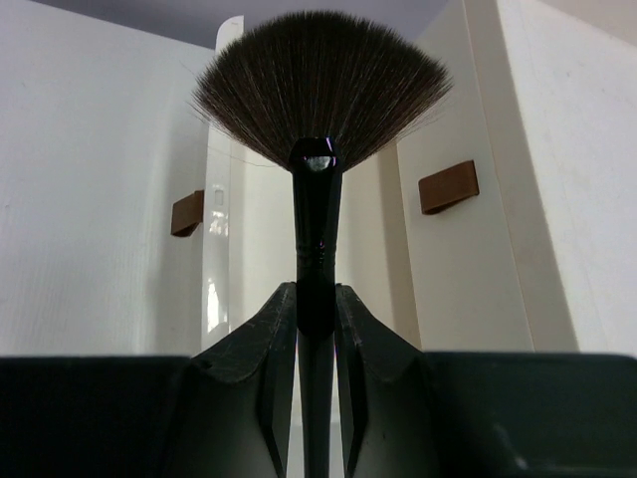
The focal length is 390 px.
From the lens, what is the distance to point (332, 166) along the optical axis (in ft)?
0.419

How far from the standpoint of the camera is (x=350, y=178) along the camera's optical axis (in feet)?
1.084

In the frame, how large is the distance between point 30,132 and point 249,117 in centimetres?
28.8

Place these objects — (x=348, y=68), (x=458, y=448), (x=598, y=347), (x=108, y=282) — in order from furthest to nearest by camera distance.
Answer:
(x=108, y=282) > (x=598, y=347) > (x=348, y=68) > (x=458, y=448)

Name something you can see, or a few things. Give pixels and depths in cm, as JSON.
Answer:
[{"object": "fan brush", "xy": [320, 80], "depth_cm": 12.4}]

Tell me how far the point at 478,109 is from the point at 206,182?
0.152 meters

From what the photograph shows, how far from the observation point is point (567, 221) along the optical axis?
0.171 meters

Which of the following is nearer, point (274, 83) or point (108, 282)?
point (274, 83)

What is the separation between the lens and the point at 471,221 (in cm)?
20.4

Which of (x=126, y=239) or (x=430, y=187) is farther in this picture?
(x=126, y=239)

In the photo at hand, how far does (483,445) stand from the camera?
0.094 ft

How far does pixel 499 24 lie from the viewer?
20.0 centimetres

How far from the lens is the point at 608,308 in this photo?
176 mm

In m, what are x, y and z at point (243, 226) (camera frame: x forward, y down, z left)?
(0.370, -0.010, 0.067)

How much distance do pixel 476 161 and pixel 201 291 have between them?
158 millimetres

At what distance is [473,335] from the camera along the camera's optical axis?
0.198 metres

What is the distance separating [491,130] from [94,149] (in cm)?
31.3

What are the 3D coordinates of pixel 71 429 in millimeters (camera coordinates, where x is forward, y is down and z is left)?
(30, 15, 19)
